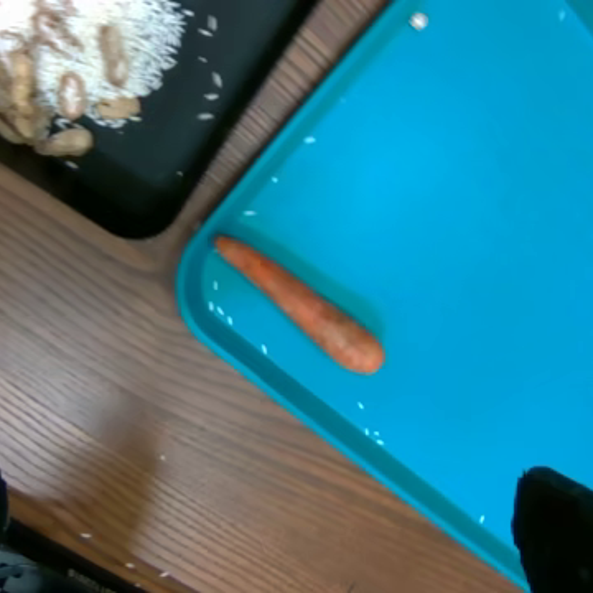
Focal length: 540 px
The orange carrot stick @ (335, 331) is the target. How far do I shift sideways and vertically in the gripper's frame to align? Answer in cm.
To center the orange carrot stick @ (335, 331) on the tool axis, the gripper moves 4 cm right and 8 cm down.
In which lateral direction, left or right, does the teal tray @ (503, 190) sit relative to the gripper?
That's right.
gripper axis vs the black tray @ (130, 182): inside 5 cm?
No
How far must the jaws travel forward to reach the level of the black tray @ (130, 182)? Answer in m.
Still 0.24 m.
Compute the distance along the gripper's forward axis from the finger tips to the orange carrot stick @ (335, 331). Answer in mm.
The orange carrot stick @ (335, 331) is 203 mm ahead.
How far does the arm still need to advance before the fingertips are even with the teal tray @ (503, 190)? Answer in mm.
255 mm in the pointing direction.
